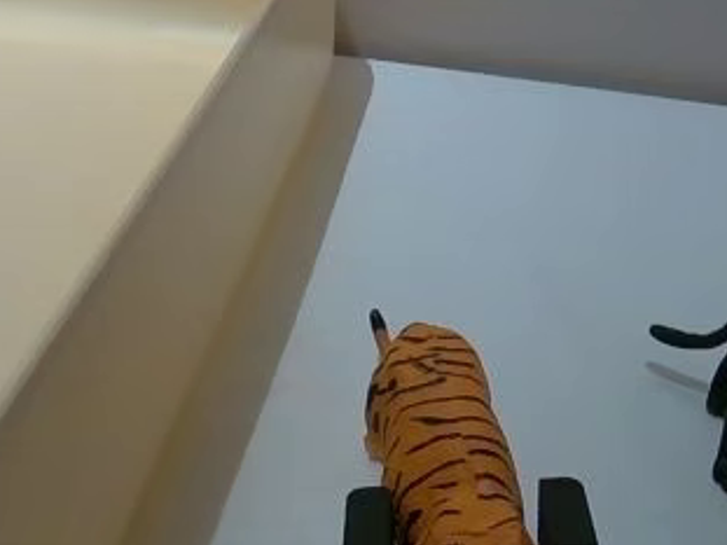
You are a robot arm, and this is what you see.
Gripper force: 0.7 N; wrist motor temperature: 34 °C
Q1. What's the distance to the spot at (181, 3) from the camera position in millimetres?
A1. 373 mm.

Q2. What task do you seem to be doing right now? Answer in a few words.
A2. Picking up or placing a toy

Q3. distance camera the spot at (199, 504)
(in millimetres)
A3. 226 mm.

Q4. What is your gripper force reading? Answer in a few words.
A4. 0.7 N

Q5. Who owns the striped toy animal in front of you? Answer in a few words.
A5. Can't tell from the photo

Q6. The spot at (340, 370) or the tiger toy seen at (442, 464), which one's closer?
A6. The tiger toy seen at (442, 464).

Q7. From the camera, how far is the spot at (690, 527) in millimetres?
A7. 218 mm.

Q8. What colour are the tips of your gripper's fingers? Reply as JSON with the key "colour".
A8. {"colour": "black"}

